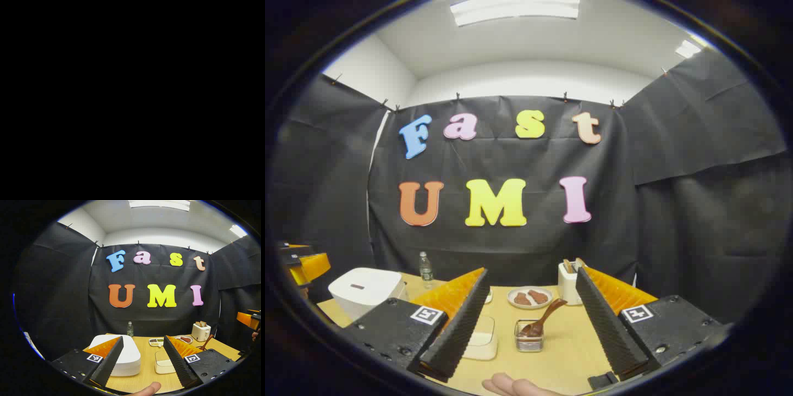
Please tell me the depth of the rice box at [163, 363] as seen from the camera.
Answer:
Approx. 33.4cm.
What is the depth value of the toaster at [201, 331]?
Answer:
Approx. 47.4cm.
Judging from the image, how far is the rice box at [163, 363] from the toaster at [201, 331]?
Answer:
Approx. 42.7cm.
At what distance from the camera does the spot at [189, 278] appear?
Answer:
Approx. 83.1cm.
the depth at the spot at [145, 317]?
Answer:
Approx. 90.5cm.
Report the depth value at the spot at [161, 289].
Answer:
Approx. 92.2cm.
